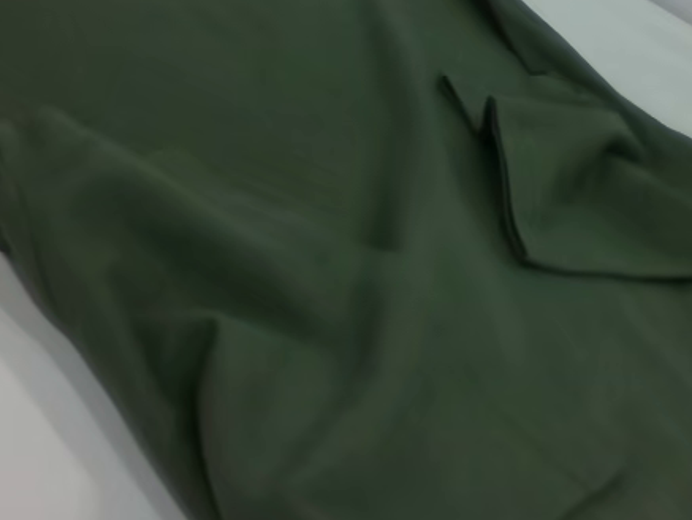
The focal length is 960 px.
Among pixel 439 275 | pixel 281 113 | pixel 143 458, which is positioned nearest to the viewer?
pixel 143 458

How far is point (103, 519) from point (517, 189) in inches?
9.79

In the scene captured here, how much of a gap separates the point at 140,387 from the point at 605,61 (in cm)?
52.7

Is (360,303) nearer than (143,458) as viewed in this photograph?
No

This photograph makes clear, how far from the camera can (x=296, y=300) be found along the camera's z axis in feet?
0.923

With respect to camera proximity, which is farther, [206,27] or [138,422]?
[206,27]

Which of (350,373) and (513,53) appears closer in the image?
(350,373)

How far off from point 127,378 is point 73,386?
0.016 meters

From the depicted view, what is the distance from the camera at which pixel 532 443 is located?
29.2 centimetres

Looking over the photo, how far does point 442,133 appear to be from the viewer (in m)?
0.448

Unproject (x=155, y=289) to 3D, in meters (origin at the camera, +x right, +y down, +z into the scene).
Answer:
(-0.050, 0.008, 0.254)

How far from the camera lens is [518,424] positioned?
296 mm

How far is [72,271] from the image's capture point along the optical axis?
0.798 feet

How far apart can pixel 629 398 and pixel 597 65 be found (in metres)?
0.381

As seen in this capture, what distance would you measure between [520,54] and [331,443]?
393 mm

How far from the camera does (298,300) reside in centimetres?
28.2

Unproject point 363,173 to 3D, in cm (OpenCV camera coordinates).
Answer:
(0.7, -3.5, 39.1)

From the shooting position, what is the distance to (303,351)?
0.904 feet

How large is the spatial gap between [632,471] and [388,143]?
0.179m

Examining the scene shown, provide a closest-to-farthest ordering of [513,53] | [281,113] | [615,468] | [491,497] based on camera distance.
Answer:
[491,497], [615,468], [281,113], [513,53]

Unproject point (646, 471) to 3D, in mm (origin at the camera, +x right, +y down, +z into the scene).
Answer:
(93, 65, 304)

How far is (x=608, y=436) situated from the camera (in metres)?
0.311

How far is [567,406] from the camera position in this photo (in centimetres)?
31.5
